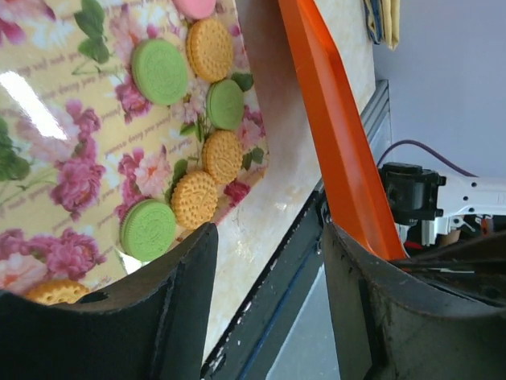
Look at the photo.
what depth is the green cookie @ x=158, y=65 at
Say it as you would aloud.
twenty-four centimetres
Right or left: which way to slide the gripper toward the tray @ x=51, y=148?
left
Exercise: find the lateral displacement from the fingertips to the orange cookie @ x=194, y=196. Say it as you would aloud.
six centimetres left
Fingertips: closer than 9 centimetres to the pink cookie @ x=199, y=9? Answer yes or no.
no
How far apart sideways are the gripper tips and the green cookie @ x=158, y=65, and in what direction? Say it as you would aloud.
eight centimetres left
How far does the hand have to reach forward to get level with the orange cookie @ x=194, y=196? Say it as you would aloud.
nine centimetres
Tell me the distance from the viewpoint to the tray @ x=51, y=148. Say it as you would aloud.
nineteen centimetres
